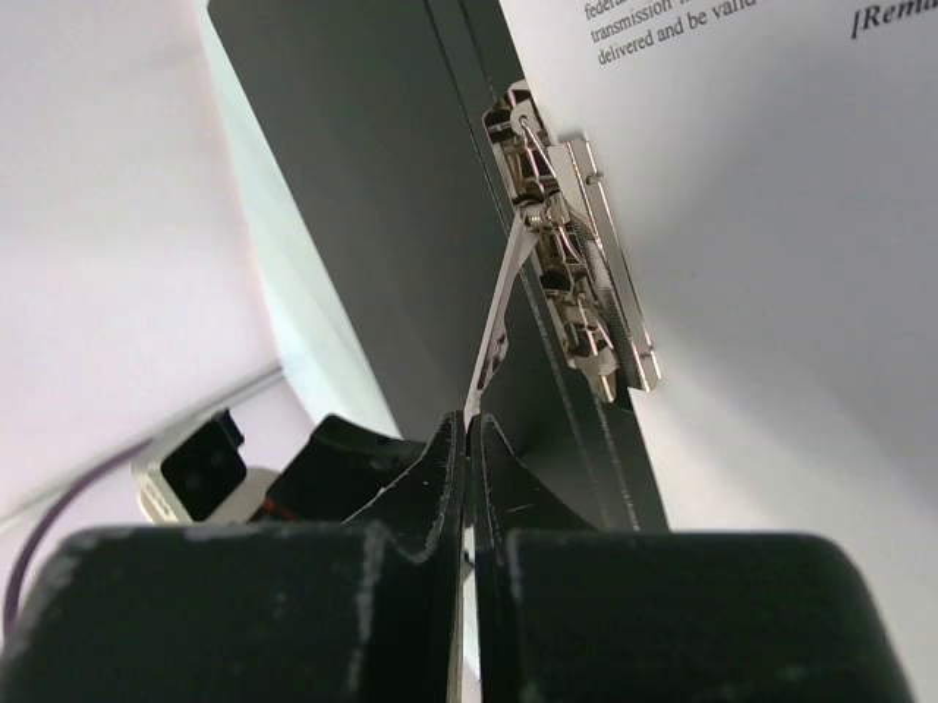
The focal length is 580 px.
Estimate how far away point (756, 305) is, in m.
0.124
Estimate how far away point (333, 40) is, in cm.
22.1
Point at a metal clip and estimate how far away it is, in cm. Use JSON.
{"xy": [551, 179], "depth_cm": 14.5}
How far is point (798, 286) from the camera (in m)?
0.114
